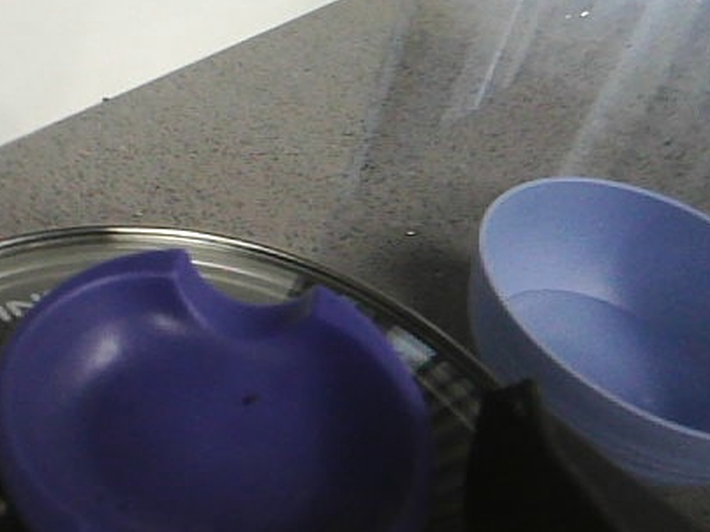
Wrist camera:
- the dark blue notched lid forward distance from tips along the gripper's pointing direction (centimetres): 0.7
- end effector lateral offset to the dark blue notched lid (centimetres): left 0.3
